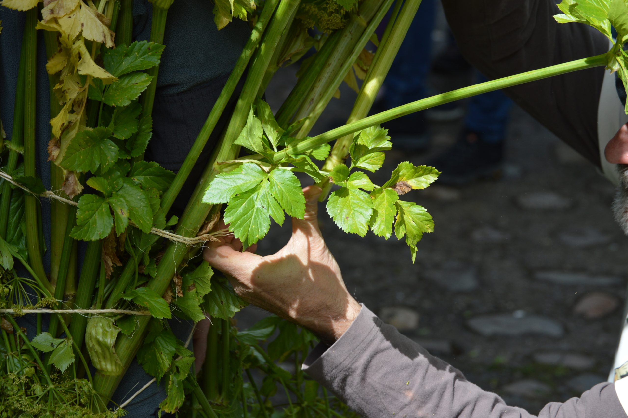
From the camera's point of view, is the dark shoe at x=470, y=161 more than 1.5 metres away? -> Yes
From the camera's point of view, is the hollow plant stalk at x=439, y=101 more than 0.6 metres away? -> Yes
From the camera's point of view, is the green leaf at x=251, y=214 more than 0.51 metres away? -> Yes
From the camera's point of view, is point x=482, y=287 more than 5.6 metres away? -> No
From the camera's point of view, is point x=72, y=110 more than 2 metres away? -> No
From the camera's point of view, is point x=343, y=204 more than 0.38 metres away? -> Yes
